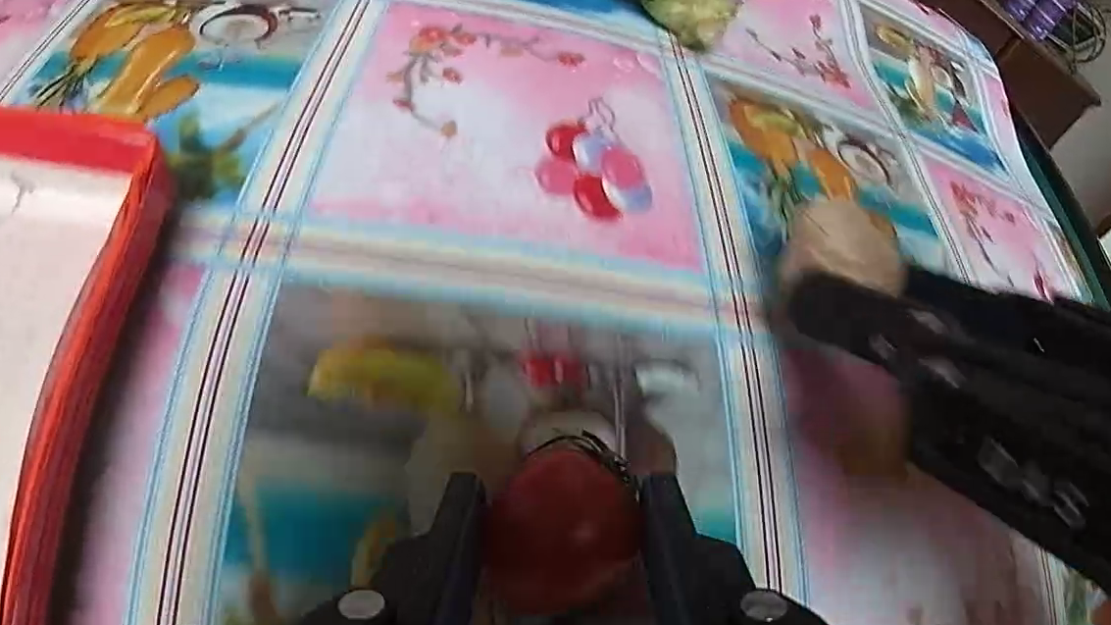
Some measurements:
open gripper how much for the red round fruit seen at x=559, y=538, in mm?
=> 28 mm
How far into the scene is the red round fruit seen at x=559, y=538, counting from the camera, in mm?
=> 104 mm
